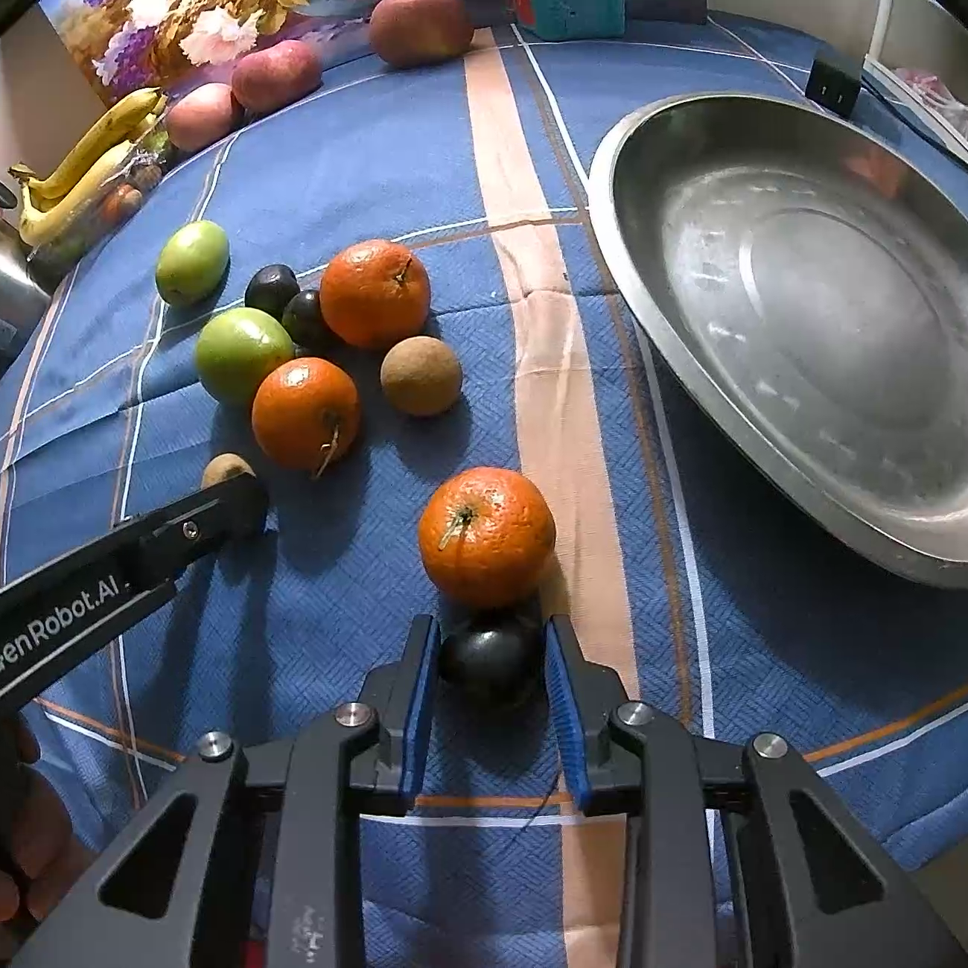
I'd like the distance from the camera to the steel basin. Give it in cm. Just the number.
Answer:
13.3
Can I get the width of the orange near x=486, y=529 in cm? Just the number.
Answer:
3.4
